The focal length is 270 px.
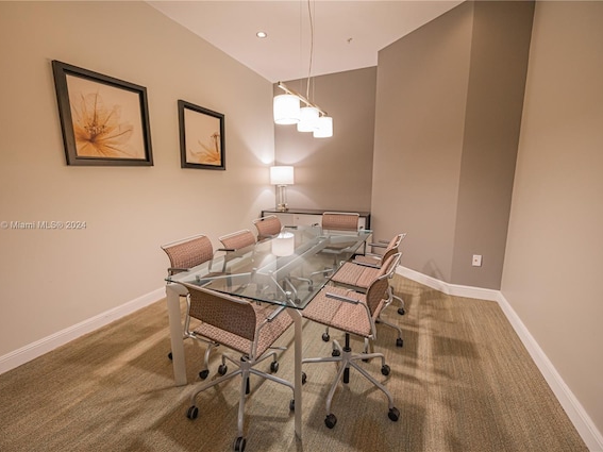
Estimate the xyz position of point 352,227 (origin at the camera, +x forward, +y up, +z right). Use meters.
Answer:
(3.36, -0.01, 0.61)

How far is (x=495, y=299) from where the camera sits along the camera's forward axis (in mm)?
2901

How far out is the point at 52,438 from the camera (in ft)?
4.36

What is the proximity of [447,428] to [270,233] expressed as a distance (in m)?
2.23

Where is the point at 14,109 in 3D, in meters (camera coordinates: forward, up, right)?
(1.67, 0.75, -1.85)

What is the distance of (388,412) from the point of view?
154 cm

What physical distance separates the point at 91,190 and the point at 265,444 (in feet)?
7.21

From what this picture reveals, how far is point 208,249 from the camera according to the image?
7.43 ft

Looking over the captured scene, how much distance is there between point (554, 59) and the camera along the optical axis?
80.8 inches

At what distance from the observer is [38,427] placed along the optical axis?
4.54ft

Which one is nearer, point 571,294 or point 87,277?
point 571,294

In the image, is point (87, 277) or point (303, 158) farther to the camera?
point (303, 158)

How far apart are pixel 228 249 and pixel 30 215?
1.37 metres

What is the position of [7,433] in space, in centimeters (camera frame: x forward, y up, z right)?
(134, -108, -153)

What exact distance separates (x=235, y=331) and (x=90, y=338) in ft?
5.56

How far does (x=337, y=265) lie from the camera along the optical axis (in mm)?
2008

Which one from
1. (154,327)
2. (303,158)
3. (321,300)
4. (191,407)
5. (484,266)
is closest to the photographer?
(191,407)

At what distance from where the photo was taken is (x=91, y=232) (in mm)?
2176

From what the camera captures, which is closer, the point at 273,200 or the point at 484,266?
the point at 484,266

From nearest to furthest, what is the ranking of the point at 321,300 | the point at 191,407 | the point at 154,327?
the point at 191,407 → the point at 321,300 → the point at 154,327

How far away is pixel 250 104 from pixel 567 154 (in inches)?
140

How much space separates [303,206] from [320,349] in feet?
9.46

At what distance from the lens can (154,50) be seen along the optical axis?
2.53 m
